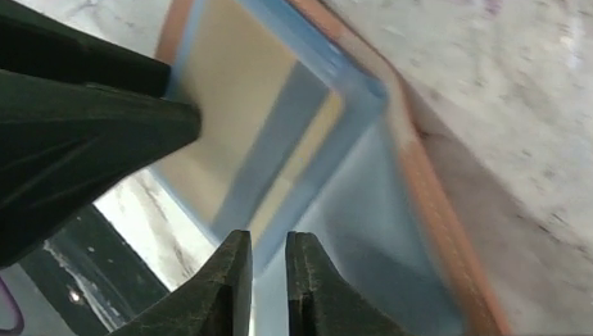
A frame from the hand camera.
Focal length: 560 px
Prompt: Depth estimate for pixel (253, 33), please.
Response: 0.167 m

Prompt: From where this photo was taken, how far away is pixel (440, 280)?
Response: 0.151 m

Prompt: distance from pixel (381, 26) to pixel (184, 154)?
Response: 0.094 m

Prompt: What's the distance to pixel (134, 186) from the camera position?
Response: 0.260 m

Prompt: Need depth of pixel (535, 5) from the camera.
Response: 0.121 m

Prompt: Kindly provide the distance between pixel (440, 280) and pixel (134, 186).
Response: 0.160 m

Prompt: How far is pixel (184, 154) from me, looking through this camera?
Response: 0.208 m

Prompt: At what distance from the camera does pixel (490, 175) appear?
Response: 0.141 m

